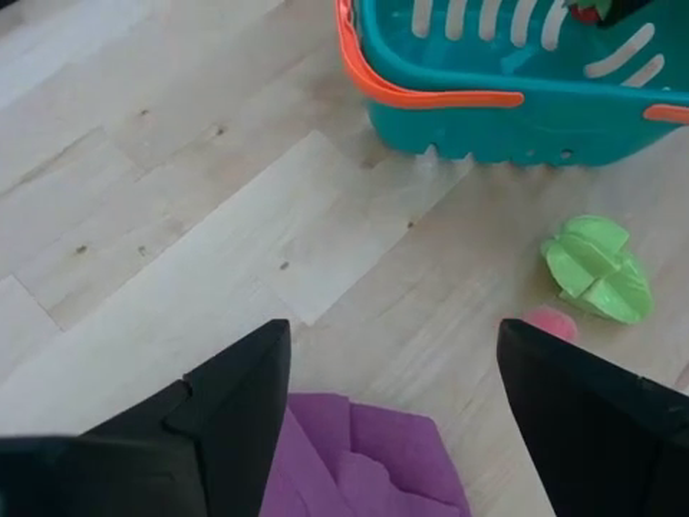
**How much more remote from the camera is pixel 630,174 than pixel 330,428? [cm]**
10.6

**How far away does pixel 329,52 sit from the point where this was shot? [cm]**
33.8

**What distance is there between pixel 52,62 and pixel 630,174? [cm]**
40.9

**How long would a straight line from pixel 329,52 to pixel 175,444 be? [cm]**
33.1

